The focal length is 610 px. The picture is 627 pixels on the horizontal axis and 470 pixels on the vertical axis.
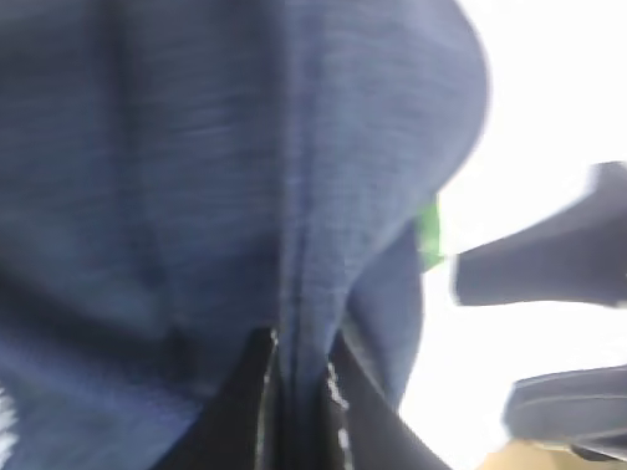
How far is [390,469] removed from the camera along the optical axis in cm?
7.4

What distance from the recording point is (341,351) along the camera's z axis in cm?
10.7

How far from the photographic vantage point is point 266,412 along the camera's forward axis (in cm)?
9.1

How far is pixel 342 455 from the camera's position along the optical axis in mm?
78

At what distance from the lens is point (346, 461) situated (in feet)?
0.249

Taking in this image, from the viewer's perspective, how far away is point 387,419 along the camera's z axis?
0.085 meters

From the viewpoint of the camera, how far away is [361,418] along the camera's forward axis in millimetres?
85

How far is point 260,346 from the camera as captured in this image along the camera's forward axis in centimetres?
10.7
